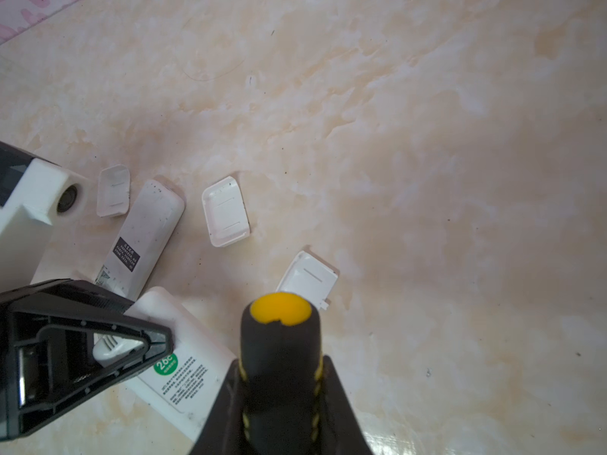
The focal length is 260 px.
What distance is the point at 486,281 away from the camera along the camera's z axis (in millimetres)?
174

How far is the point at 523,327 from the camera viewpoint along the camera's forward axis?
16.6cm

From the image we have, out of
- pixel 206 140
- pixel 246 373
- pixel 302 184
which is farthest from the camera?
pixel 206 140

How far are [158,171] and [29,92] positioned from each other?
35.2 centimetres

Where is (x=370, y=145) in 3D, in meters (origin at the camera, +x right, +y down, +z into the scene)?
(0.051, -0.060, 0.207)

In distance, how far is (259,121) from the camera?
23.9 cm

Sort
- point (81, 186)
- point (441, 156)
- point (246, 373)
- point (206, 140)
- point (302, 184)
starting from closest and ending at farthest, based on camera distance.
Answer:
point (246, 373) < point (81, 186) < point (441, 156) < point (302, 184) < point (206, 140)

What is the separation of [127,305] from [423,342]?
0.199 metres

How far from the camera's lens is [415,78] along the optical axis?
8.07 inches

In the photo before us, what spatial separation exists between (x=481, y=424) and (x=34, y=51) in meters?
0.730

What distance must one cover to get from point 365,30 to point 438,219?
0.525ft

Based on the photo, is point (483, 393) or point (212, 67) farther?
point (212, 67)

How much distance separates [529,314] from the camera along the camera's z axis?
0.545 ft

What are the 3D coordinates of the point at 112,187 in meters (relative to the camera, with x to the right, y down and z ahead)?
(-0.232, -0.045, 0.286)

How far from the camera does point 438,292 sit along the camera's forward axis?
0.180 m

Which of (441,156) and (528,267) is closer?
(528,267)

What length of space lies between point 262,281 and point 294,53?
19.8 centimetres

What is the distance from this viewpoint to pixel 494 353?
167mm

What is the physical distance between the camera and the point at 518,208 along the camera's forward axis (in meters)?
0.175

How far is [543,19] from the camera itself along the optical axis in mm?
188

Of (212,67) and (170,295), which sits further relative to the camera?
(212,67)

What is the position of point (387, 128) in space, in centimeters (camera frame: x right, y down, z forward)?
(6.3, -7.1, 20.5)

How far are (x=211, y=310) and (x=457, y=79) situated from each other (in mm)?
260
